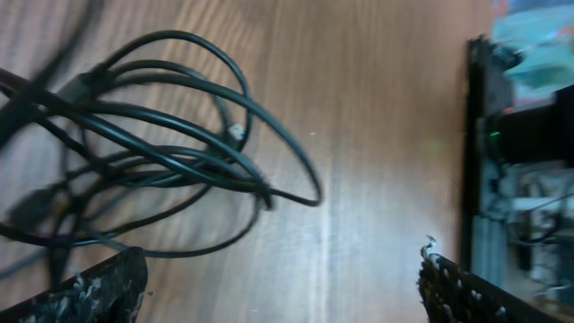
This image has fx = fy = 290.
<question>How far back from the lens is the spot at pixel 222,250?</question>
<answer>approx. 8.8 inches</answer>
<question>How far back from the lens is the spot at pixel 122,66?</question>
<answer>approx. 8.1 inches</answer>
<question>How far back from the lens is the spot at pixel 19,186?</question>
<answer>approx. 6.8 inches</answer>
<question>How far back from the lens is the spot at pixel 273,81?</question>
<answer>approx. 10.3 inches</answer>
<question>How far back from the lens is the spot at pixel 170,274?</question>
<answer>approx. 8.0 inches</answer>
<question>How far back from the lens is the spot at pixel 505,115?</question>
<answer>approx. 13.5 inches</answer>
